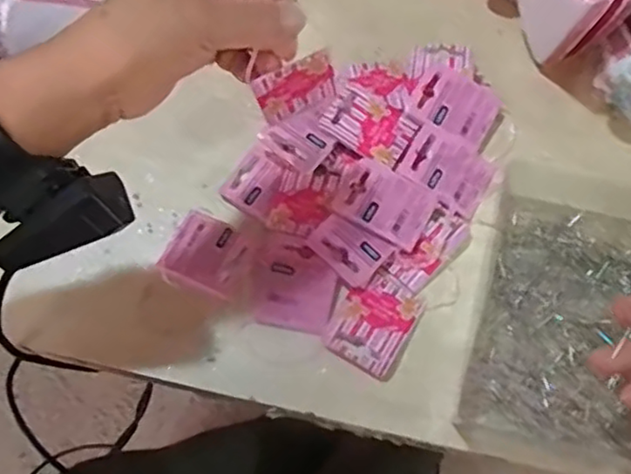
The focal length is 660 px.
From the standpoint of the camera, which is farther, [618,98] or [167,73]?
[618,98]

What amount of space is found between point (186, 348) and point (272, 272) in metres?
0.070

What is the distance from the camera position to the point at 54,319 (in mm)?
407

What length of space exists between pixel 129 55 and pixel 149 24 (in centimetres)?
1.5

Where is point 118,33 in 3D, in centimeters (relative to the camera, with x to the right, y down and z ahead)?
(-8.2, -8.5, 27.7)

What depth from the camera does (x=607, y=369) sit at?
338 millimetres

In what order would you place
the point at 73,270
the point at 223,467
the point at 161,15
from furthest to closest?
the point at 223,467, the point at 73,270, the point at 161,15

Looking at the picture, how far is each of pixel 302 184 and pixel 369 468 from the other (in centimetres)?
32.5

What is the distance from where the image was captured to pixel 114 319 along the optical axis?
408 mm

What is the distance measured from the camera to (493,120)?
0.464 m

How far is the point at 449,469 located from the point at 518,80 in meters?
0.712

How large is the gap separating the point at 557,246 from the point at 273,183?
0.191 meters

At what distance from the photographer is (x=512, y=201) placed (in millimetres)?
442

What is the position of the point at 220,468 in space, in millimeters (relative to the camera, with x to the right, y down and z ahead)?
(-86, 210, 602)

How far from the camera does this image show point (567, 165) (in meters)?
0.459

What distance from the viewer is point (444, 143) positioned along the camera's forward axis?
44.5 cm

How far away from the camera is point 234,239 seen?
0.424 m

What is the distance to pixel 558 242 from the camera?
432 millimetres

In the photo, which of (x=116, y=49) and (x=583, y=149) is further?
(x=583, y=149)

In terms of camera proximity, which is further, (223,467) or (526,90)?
(223,467)

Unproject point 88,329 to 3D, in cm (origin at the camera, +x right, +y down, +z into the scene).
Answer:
(-13.9, 5.7, 40.5)

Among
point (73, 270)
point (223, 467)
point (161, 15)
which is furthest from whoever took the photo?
point (223, 467)

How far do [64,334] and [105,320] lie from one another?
26 millimetres
